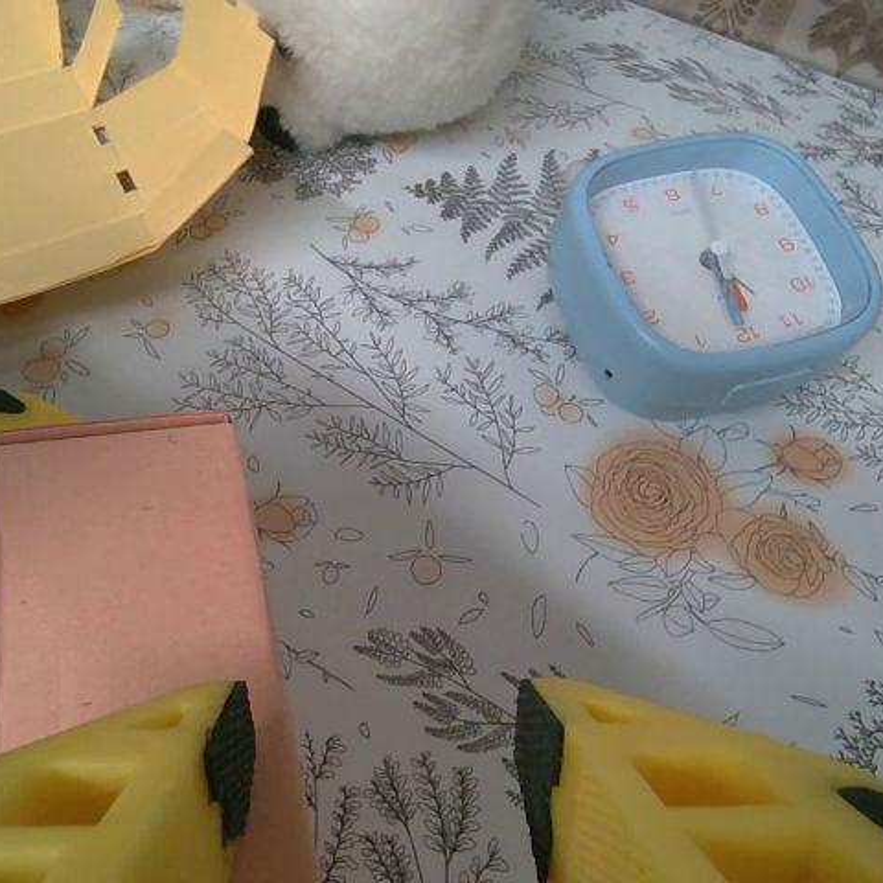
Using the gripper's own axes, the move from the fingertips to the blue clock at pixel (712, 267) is 11.1 cm right, 2.4 cm up and 16.8 cm forward.
